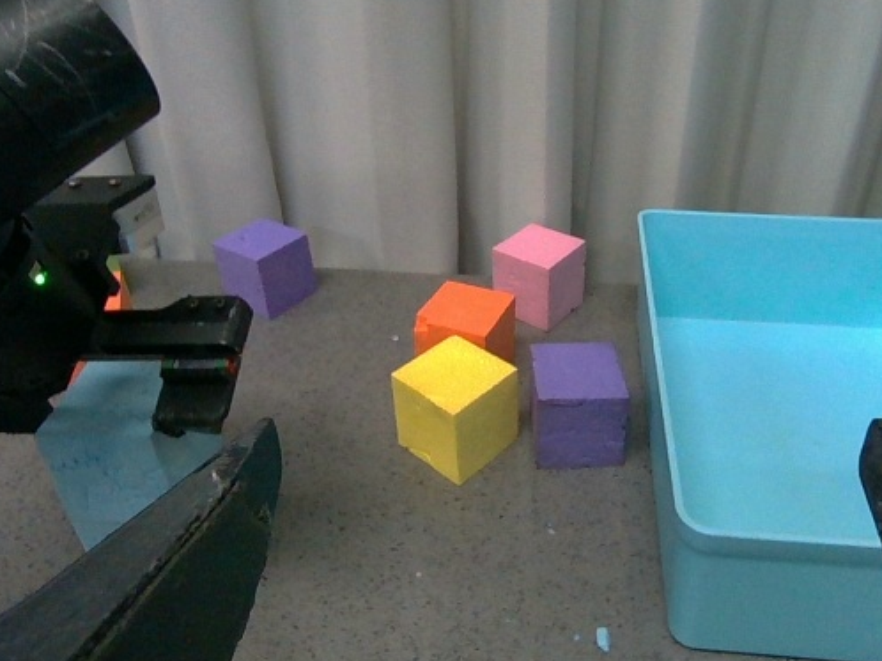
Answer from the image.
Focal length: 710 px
Centering the tool tip on the yellow cube calls for a sideways translation of 1.4 inches left.
As far as I can tell, the yellow cube is 17.3 inches from the camera.
